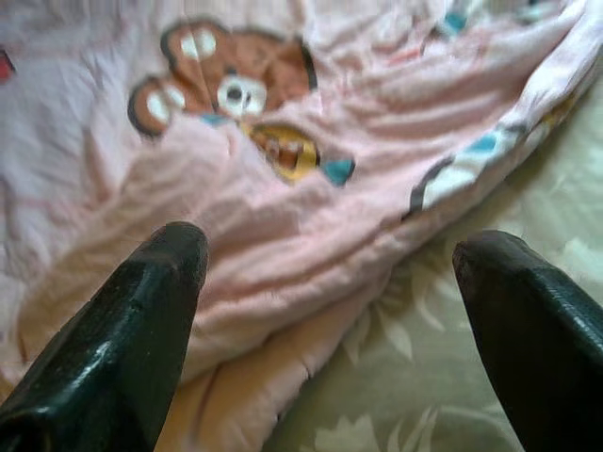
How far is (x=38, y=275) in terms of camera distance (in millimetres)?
263

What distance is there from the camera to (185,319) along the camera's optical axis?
85 millimetres

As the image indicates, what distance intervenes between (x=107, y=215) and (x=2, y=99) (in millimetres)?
223

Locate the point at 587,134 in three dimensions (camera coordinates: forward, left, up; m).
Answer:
(0.350, -0.263, 0.084)

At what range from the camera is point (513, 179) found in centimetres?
32.6

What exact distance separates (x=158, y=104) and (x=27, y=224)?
5.57 inches

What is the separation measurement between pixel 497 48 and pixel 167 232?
1.143ft

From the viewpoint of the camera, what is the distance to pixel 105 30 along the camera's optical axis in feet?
1.201

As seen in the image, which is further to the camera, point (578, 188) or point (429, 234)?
point (578, 188)

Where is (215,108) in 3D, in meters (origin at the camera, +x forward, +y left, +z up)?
(0.335, 0.078, 0.102)

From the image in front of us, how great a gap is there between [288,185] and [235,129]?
5.6 centimetres

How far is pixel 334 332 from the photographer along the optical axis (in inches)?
9.38

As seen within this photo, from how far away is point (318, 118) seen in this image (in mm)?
298

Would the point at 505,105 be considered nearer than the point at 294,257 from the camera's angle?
No

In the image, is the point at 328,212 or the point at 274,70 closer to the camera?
the point at 328,212

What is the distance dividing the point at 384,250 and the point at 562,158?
0.732 ft

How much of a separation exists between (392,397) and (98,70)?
36.9 cm

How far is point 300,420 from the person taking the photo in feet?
0.823

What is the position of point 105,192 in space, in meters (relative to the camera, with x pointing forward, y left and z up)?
(0.289, 0.151, 0.025)

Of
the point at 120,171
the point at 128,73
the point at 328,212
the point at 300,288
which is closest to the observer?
the point at 300,288

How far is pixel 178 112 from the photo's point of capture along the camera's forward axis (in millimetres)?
331

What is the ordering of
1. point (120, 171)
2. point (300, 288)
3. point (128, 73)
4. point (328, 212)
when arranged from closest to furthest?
point (300, 288) → point (328, 212) → point (120, 171) → point (128, 73)

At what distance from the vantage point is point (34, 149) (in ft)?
1.003
